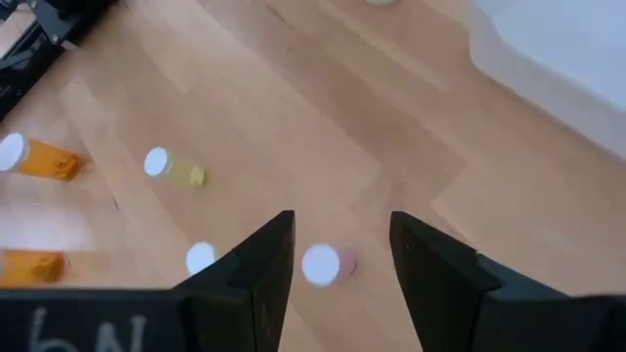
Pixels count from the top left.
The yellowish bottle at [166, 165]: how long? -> ~6.2 cm
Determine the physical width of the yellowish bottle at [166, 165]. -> ~2.3 cm
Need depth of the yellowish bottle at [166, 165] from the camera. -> ~27.9 cm
